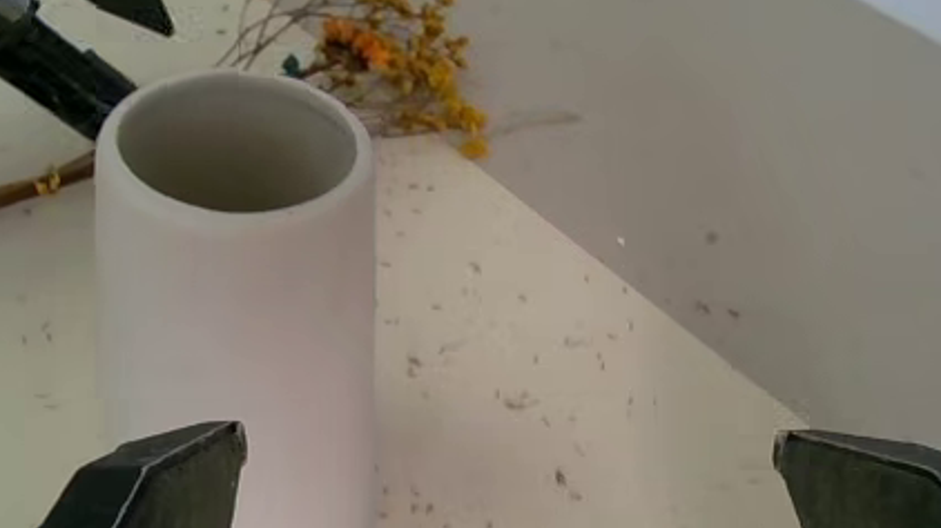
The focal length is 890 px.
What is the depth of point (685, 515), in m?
0.315
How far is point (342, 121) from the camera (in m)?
0.191
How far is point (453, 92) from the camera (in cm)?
46.0
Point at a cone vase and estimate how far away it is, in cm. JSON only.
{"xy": [237, 330], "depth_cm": 17.8}
